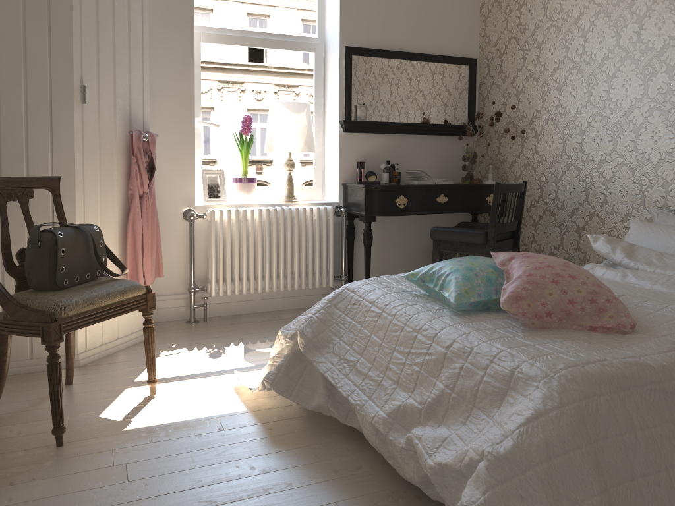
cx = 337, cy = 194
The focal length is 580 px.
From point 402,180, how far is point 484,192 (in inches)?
22.1

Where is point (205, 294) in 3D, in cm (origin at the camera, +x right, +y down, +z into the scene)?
(-81, 61, 357)

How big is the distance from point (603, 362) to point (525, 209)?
8.80ft

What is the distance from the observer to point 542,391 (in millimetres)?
1217

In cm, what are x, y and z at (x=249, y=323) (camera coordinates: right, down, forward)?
(-52, 77, 347)

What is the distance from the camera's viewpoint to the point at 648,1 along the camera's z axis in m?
3.01

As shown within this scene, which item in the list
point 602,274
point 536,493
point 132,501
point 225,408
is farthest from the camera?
point 602,274

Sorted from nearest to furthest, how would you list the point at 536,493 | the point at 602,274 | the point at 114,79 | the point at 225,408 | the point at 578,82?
the point at 536,493
the point at 225,408
the point at 602,274
the point at 114,79
the point at 578,82

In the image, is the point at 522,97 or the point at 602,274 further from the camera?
the point at 522,97

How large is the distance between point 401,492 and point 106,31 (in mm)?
2405

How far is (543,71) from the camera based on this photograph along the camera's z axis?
12.2 ft

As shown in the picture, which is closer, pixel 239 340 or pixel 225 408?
pixel 225 408

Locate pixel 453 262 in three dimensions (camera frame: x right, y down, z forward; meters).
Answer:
(0.38, 0.22, 1.91)

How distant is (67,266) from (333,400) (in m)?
1.08

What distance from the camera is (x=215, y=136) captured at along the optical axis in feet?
12.5

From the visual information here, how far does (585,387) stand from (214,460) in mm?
1200

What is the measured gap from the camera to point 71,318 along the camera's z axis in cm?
199

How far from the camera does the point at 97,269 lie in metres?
2.30

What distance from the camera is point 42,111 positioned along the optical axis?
2.61 meters

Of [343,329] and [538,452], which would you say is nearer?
[538,452]

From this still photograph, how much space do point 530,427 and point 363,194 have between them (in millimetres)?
2535

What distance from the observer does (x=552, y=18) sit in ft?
11.9

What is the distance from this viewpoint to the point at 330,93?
401 centimetres
